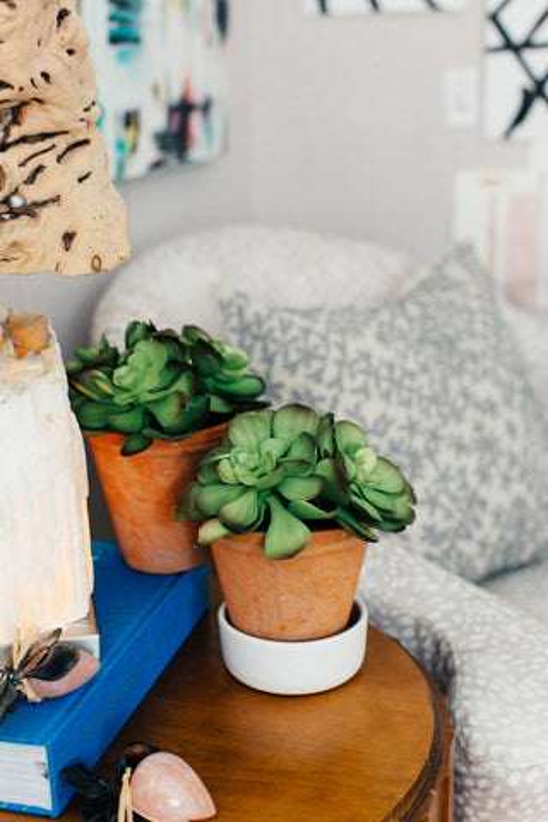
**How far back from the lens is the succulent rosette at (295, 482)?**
Along the camera's viewing axis, the succulent rosette at (295, 482) is 0.912 metres out.

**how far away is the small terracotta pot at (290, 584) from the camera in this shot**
The camera is separated from the small terracotta pot at (290, 584) by 0.924 metres.

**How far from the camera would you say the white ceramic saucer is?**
Measured from the camera, the white ceramic saucer is 0.938 metres away.

